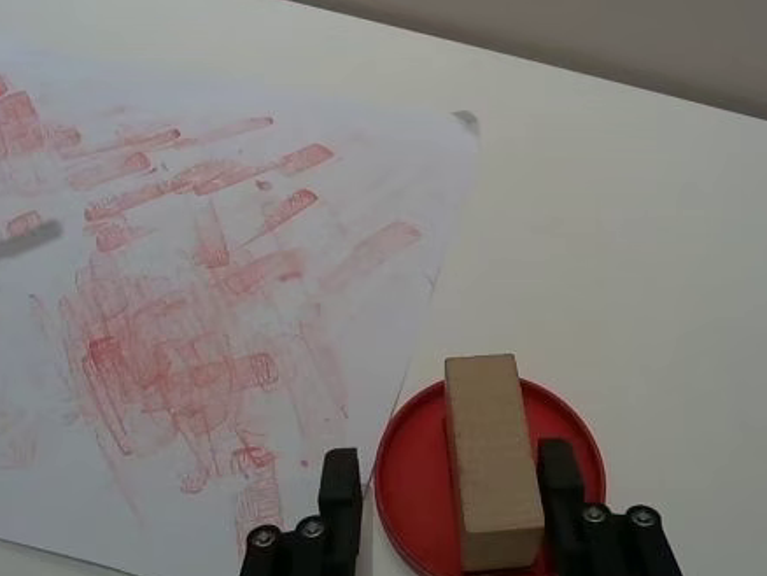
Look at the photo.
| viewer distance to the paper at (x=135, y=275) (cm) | 24.6 |
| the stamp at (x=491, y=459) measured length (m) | 0.052 |
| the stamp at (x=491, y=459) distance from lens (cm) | 16.5 |
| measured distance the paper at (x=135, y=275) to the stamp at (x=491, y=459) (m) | 0.152 |
